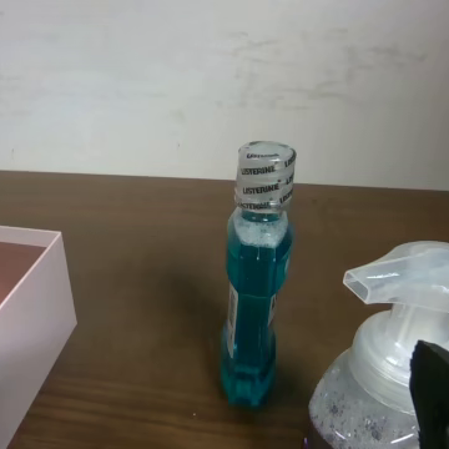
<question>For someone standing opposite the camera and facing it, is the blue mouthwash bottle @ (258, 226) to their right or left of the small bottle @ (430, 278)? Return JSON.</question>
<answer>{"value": "right"}</answer>
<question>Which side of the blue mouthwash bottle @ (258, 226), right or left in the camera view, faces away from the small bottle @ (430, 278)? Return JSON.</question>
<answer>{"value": "left"}</answer>
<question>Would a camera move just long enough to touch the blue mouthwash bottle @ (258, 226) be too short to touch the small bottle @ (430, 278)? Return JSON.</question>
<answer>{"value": "no"}</answer>
